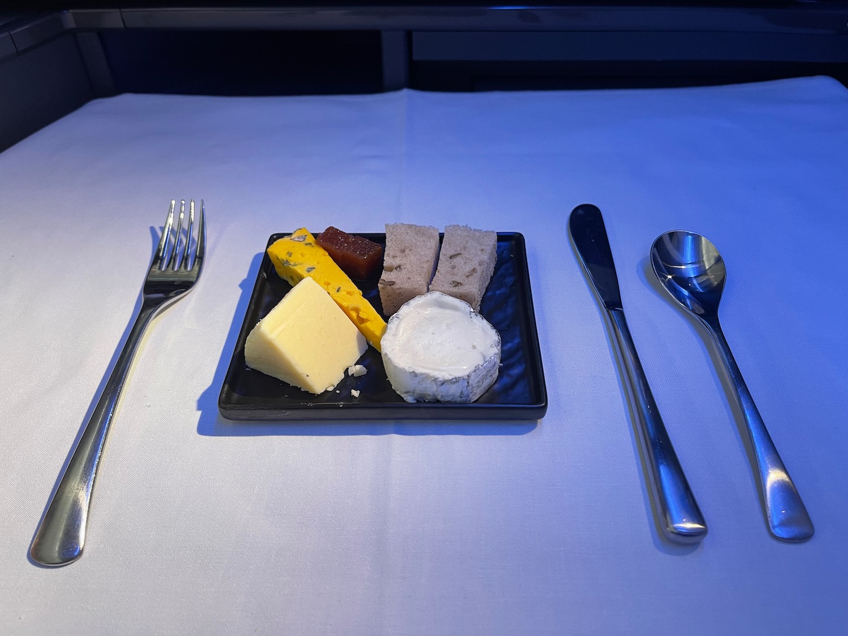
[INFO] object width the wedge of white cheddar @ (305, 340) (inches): 1.8
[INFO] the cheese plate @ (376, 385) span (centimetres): 12.3
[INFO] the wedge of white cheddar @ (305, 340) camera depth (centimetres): 25.6
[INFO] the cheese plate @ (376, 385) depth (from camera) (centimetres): 26.4
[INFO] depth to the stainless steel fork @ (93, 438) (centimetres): 24.5
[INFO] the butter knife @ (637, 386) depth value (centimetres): 26.1
